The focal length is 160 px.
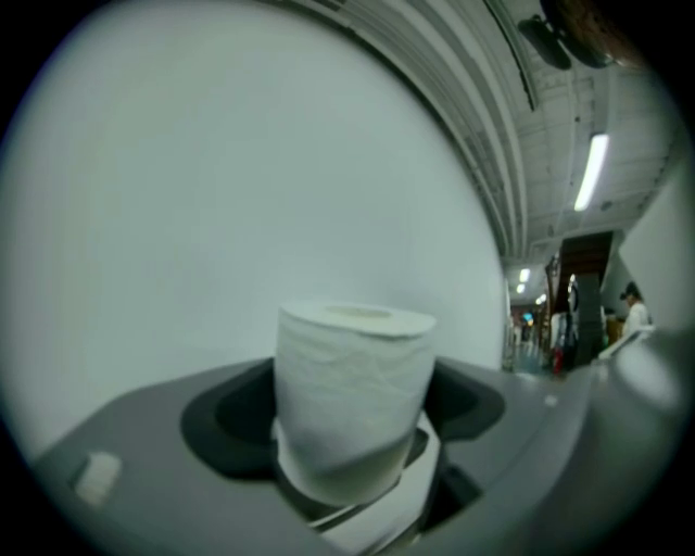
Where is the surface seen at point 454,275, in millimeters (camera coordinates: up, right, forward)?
(8, 326, 454)

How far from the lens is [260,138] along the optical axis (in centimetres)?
14.0

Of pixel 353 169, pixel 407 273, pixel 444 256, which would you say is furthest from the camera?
pixel 444 256

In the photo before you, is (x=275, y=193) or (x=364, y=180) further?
(x=364, y=180)

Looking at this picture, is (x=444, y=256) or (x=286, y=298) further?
(x=444, y=256)

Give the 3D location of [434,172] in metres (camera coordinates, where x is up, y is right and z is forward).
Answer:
(0.382, 0.310, 0.491)

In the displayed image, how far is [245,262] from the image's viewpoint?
5.14 inches

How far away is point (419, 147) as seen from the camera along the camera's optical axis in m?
0.45

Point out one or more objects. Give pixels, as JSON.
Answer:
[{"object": "roll", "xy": [350, 401]}]

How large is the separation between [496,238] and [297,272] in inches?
144.69

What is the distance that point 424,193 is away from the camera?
1.255ft

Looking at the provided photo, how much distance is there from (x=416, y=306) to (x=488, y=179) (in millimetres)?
1932

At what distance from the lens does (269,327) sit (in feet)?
0.45

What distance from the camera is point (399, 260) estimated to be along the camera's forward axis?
27.0 cm

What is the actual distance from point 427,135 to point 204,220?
2.913ft

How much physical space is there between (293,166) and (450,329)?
1.635 ft

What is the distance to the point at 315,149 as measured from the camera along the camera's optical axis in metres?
0.19

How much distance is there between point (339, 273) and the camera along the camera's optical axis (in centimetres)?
19.2
